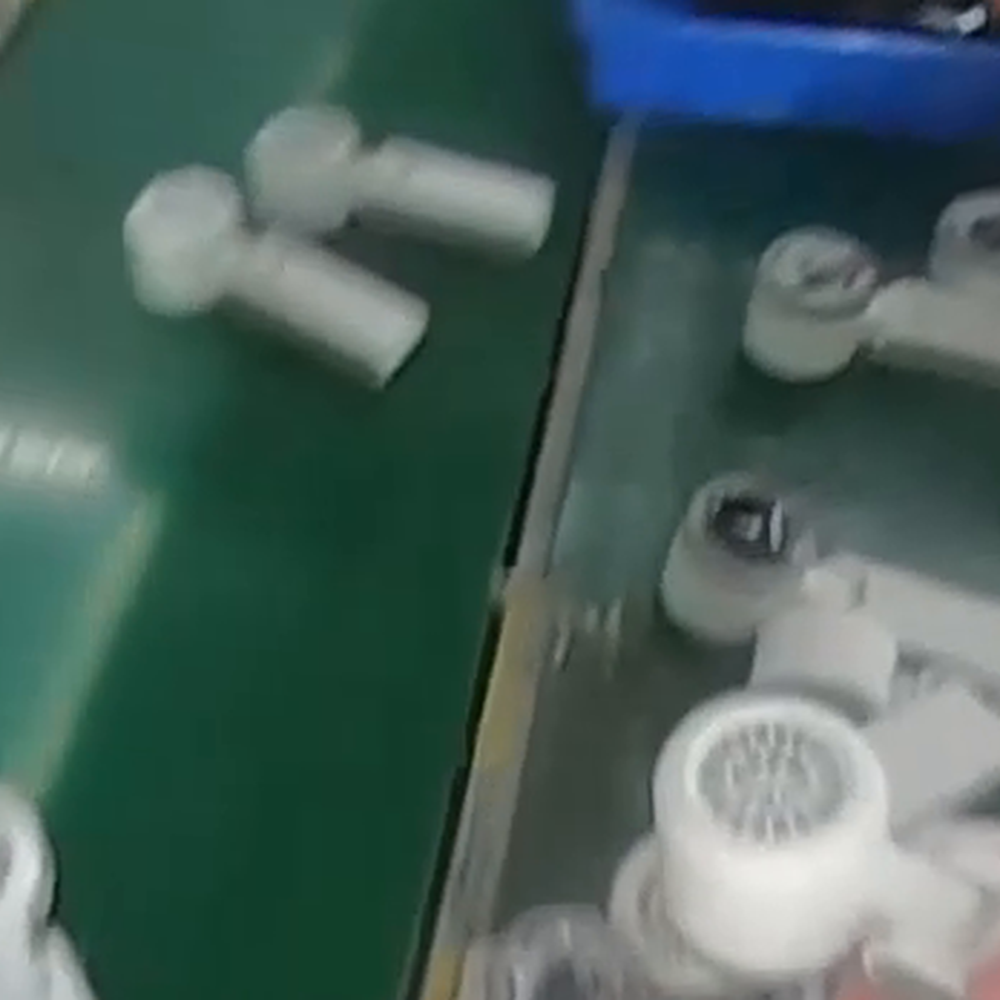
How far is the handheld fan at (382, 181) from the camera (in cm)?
96.1
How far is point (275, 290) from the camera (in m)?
0.87
